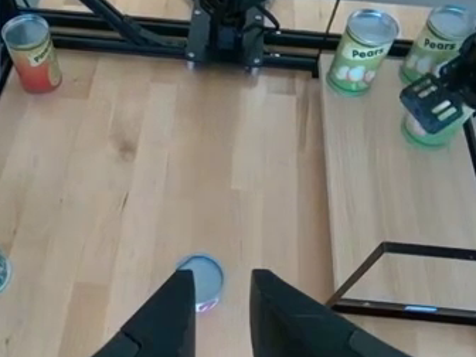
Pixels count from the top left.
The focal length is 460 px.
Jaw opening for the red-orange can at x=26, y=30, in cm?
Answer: About 6 centimetres, judging by the image.
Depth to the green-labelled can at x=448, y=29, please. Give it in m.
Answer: It's about 0.61 metres away.
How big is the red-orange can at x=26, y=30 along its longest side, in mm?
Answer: I'd put the red-orange can at x=26, y=30 at 115 millimetres.
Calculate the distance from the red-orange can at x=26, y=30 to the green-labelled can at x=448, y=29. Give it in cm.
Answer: approx 59 centimetres
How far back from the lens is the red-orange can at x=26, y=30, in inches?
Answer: 27 inches or so.
